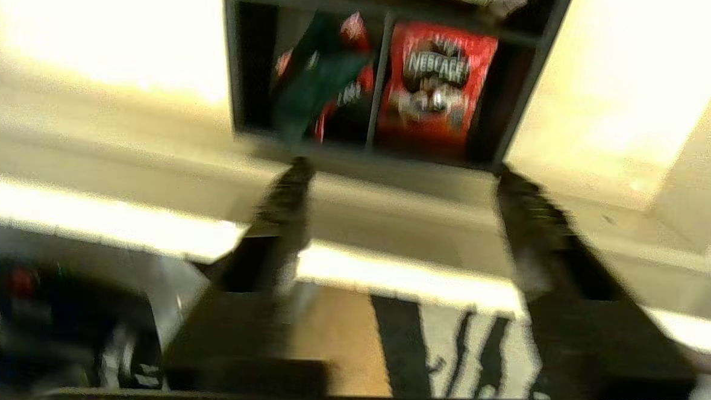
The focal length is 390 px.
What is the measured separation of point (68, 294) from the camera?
1.380 feet

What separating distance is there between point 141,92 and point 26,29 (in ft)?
0.261

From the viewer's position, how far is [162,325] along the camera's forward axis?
428 mm

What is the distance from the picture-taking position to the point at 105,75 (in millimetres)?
268

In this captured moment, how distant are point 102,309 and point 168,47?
31.7 centimetres

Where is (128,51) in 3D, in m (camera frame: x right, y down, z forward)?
(-0.153, -0.100, 0.261)

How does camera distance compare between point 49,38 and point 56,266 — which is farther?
point 56,266

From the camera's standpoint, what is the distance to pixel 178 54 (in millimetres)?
258

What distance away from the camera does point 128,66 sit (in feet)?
0.869

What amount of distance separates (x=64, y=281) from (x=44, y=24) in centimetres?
27.8

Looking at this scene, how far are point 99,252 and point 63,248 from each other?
0.040m

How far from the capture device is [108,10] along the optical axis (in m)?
0.250

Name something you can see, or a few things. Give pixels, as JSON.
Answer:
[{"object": "red coffee packet", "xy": [437, 83]}, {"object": "box", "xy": [391, 68]}]

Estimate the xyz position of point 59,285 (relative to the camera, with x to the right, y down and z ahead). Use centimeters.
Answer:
(-31.6, 9.1, 41.8)

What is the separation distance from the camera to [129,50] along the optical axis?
26.0 cm

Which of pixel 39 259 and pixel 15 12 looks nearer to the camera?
pixel 15 12

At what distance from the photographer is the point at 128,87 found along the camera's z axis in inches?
10.67
